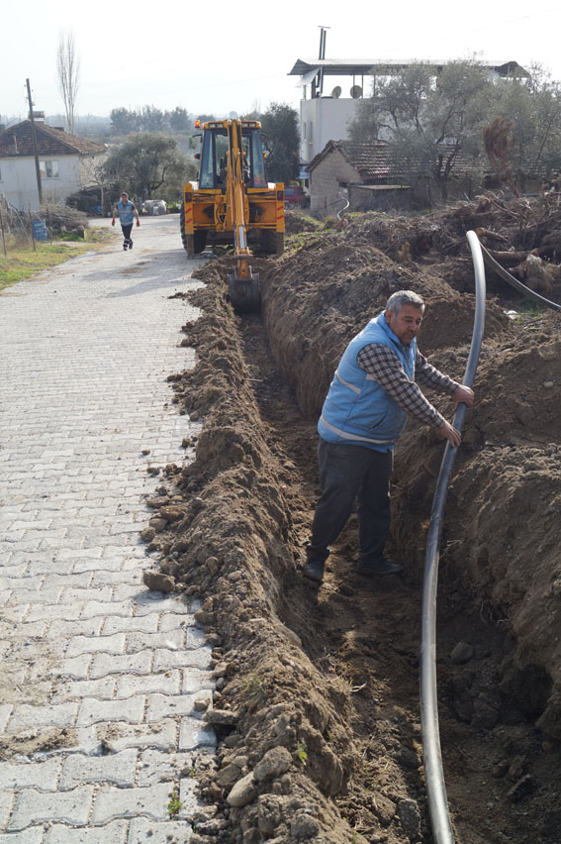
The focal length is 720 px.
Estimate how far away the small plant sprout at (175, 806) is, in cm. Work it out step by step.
Endpoints: (174, 791), (174, 818)
True span ≈ 10.9 cm
Span in pixels = 818 - 791 = 27 px
Distance = focal length × true span / span in pixels = 720 × 10.9 / 27 = 290.7 cm
